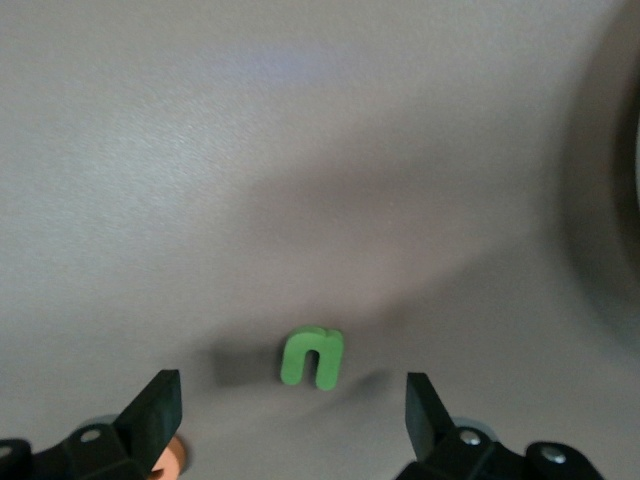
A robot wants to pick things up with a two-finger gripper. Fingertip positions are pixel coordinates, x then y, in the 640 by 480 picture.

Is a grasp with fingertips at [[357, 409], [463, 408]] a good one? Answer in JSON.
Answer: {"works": false, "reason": "misses"}

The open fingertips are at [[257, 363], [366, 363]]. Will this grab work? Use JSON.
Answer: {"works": true}

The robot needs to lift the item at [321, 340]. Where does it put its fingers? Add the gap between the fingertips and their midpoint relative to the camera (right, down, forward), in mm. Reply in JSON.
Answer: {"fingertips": [[257, 350], [366, 361]], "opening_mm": 46, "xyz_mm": [-4, 48, 162]}

